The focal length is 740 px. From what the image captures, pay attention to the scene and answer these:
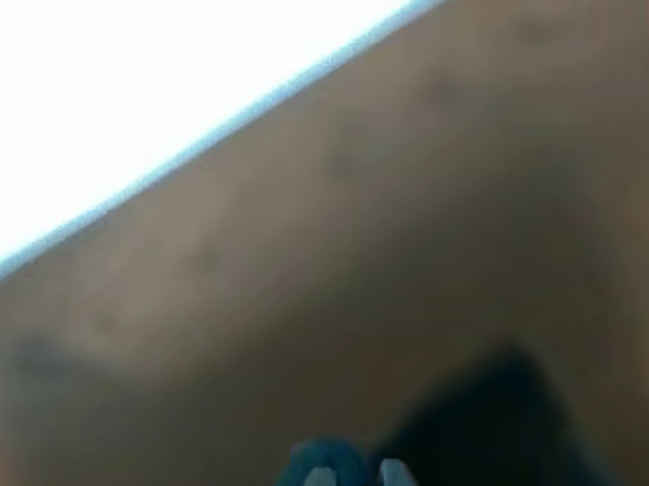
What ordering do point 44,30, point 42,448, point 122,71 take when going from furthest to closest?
1. point 42,448
2. point 122,71
3. point 44,30

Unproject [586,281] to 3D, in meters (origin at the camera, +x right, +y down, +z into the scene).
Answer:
(0.165, 0.024, 0.459)

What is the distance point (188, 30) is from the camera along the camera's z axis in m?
0.496

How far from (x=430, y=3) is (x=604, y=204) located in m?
0.213

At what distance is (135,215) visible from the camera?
25.81 inches

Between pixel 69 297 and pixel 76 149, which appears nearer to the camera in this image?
pixel 76 149

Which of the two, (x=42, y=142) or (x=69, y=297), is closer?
(x=42, y=142)

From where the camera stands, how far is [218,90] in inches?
21.75

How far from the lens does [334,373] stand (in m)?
0.524

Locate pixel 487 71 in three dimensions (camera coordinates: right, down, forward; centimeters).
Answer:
(11.9, -12.4, 53.3)

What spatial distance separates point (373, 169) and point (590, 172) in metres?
0.157

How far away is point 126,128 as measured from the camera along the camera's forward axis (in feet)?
1.850

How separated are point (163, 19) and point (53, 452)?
37.1cm

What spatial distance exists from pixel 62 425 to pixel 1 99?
28.0 cm

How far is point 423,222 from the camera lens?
1.717 ft

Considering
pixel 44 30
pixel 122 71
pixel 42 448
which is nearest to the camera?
pixel 44 30

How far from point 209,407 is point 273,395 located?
5.7 cm

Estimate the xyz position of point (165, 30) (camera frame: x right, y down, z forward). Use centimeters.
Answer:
(-10.3, -13.9, 49.2)

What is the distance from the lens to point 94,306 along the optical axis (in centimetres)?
64.9

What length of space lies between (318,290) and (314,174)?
0.093 m

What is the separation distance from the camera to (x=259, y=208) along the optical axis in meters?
0.594

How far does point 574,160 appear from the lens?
0.484m

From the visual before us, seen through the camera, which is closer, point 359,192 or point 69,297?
point 359,192
